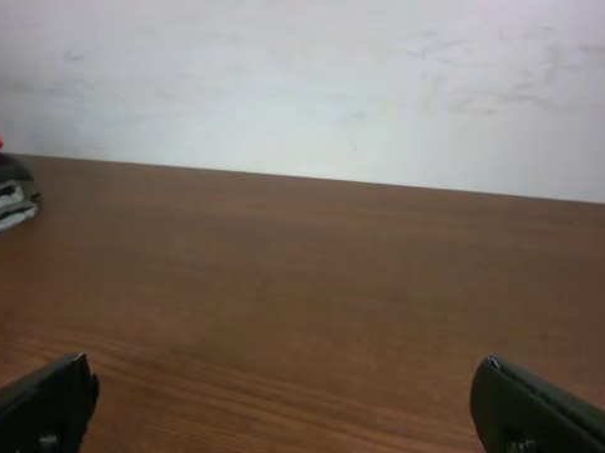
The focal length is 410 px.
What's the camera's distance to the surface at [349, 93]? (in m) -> ~0.571 metres.
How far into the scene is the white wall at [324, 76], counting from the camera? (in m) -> ~0.566 metres.
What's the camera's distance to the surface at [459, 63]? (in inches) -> ~20.7 inches.
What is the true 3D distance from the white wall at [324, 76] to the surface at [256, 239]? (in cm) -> ~25.6 centimetres.
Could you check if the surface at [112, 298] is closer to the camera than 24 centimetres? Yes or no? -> No.
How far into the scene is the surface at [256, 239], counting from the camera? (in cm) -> ~47.3 centimetres.
